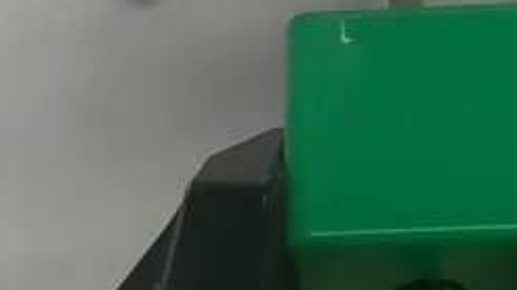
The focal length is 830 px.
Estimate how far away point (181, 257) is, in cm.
7.0
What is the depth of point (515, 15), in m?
0.090
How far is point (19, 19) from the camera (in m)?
0.135
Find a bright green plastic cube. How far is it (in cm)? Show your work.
Position in the image: (425, 152)
Opposite edges: (424, 8), (436, 281)
Apparent size = √((436 - 424)² + (281 - 8)²) = 273 px
Physical size ≈ 2.9 cm
Depth = focal length · physical size / apparent size = 830 · 2.9 / 273 = 8.8 cm
